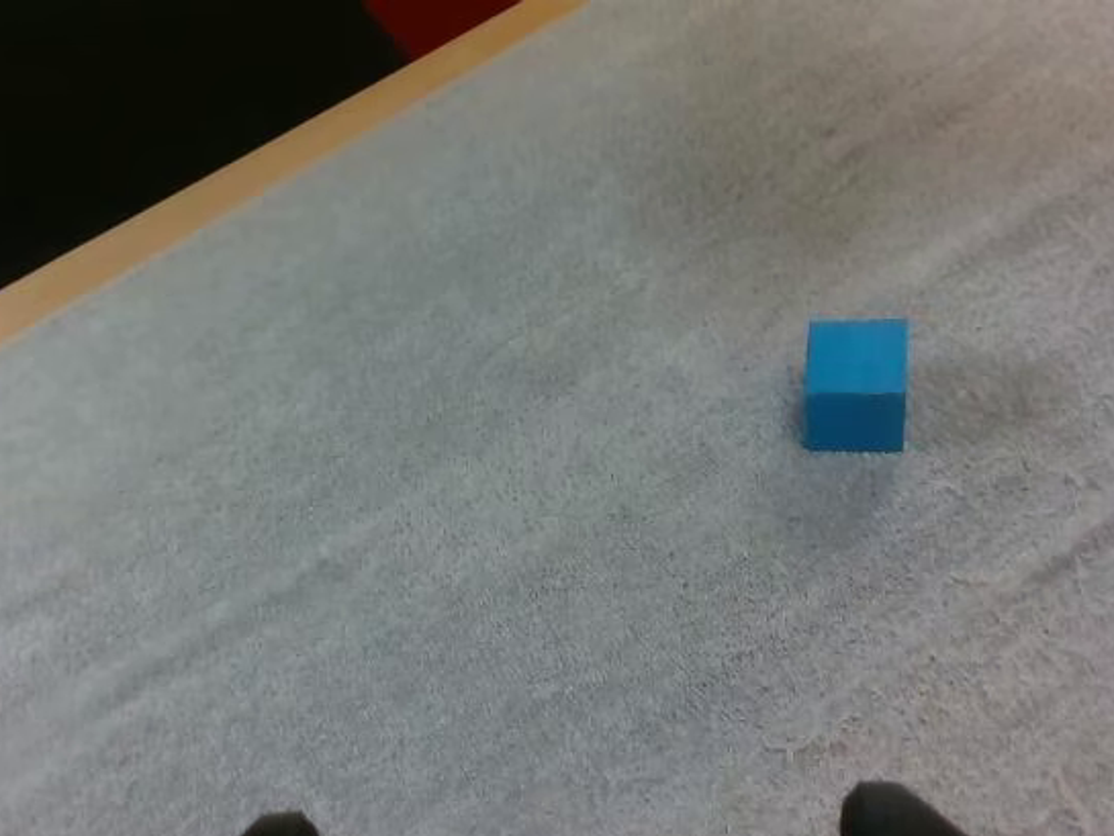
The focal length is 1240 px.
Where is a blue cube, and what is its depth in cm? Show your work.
Pixel: (853, 356)
Edge pixels: (856, 321), (856, 450)
Size in the image = 450 - 321 = 129 px
Real size ≈ 5.3 cm
Depth = focal length * real size / size in the image = 1240 * 5.3 / 129 = 50.9 cm
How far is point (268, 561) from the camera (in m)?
0.56
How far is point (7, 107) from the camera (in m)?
0.79
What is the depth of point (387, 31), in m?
0.83
